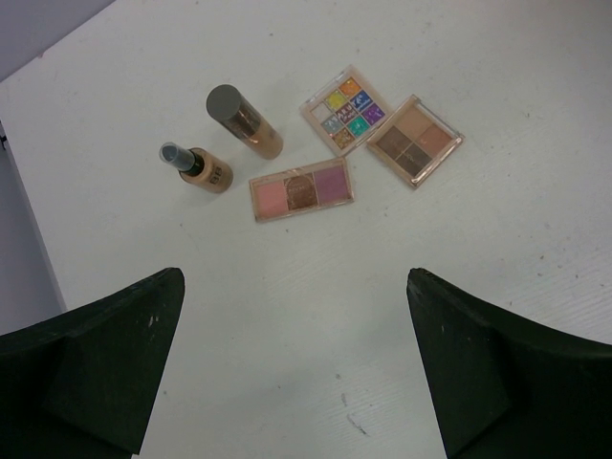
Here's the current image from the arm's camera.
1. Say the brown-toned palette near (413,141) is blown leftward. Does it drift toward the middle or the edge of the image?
the middle
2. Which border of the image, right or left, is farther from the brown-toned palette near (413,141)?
left
